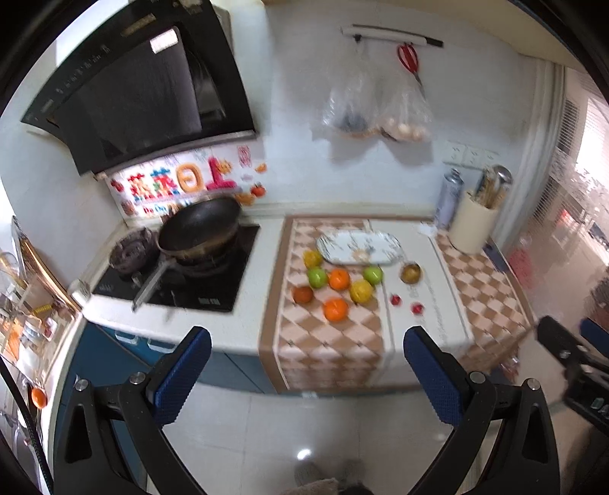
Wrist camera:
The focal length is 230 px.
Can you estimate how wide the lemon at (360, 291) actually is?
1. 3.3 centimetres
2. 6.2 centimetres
2. 6.2 centimetres
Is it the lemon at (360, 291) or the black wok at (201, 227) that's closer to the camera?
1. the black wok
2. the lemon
2. the lemon
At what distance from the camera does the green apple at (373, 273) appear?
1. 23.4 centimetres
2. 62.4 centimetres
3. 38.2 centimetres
2. 62.4 centimetres
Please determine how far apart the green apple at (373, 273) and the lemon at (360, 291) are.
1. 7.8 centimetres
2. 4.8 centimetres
1. 7.8 centimetres
